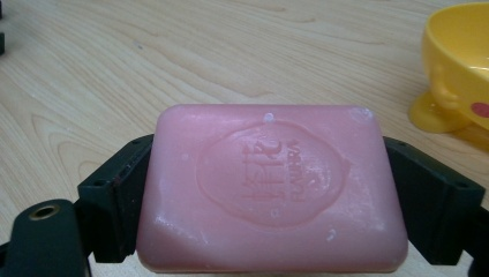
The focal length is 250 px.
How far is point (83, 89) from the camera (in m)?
0.218
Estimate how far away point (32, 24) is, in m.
0.281
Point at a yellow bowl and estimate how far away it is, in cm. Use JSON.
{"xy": [461, 64], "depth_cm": 11.7}
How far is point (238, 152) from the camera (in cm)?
7.5
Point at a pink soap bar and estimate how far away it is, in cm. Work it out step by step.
Location: (268, 188)
Opposite edges: (145, 188), (395, 188)
Size in pixels = 395 - 145 = 250 px
Real size ≈ 7.4 cm
Depth = focal length · real size / size in pixels = 250 · 7.4 / 250 = 7.4 cm
